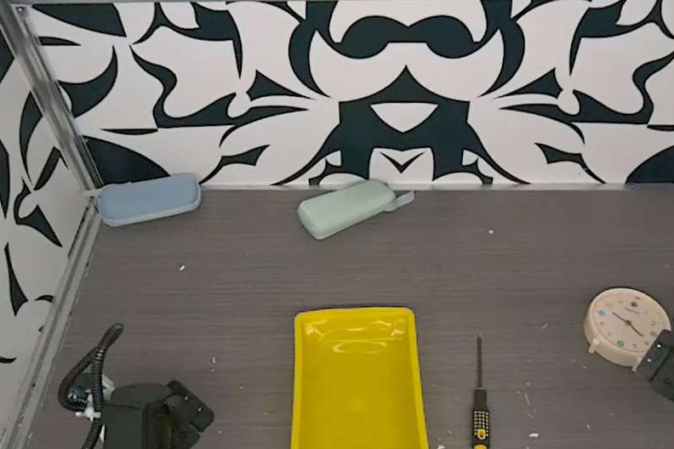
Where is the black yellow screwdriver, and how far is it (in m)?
(480, 417), 0.913 m
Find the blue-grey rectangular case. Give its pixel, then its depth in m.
(133, 201), 1.190 m
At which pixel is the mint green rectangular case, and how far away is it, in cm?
(323, 217), 116.4 cm
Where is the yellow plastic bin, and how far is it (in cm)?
(357, 413), 93.8 cm
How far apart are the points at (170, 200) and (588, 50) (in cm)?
77.4
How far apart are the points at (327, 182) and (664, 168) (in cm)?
65.2
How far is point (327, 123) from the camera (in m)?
1.173
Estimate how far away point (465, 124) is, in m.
1.173
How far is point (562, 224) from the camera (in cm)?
121.6
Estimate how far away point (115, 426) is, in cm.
60.1
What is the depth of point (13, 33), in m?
0.994
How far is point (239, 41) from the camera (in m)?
1.046
